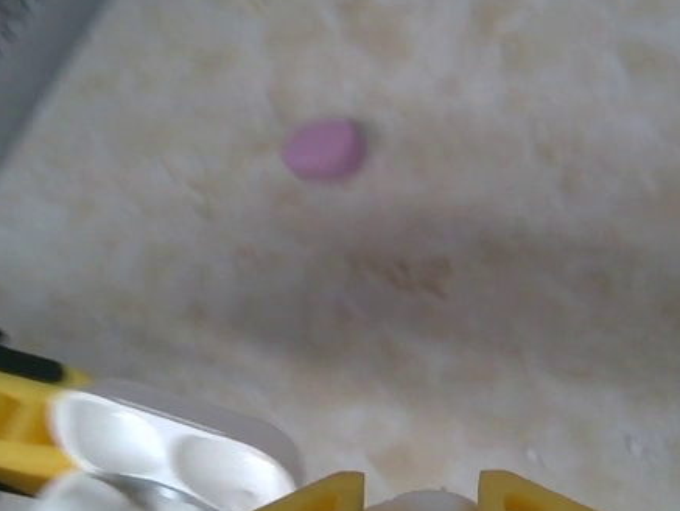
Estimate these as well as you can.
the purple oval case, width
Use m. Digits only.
0.044
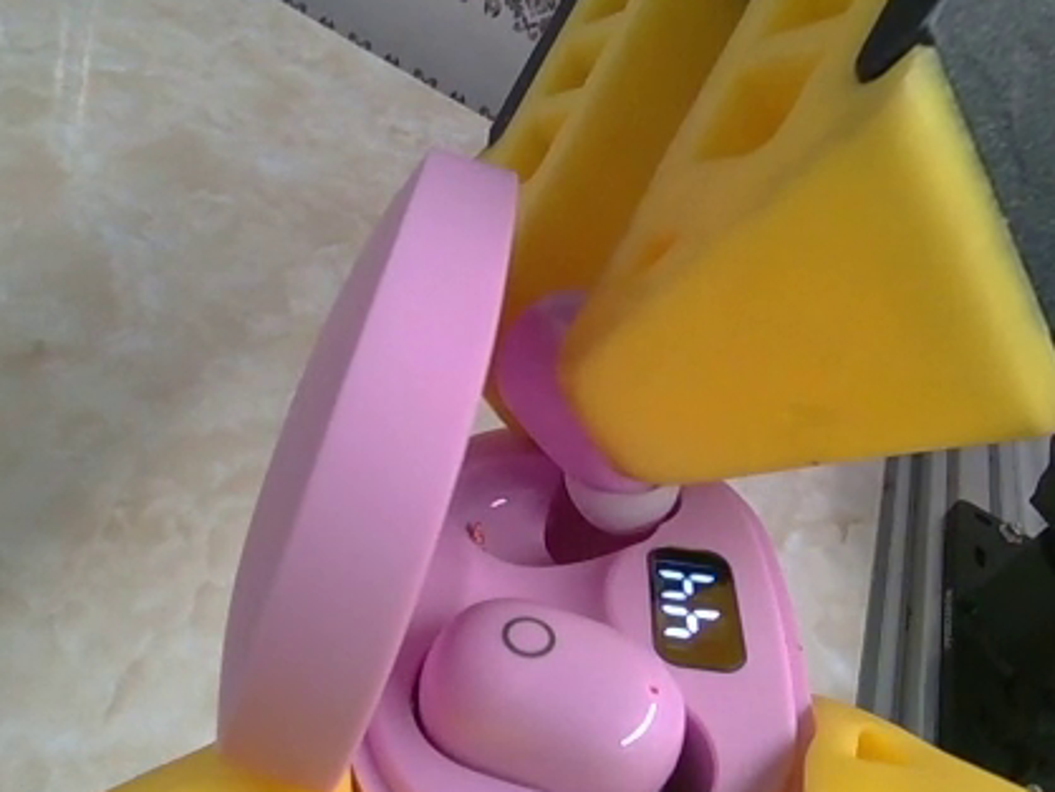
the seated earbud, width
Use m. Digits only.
0.014
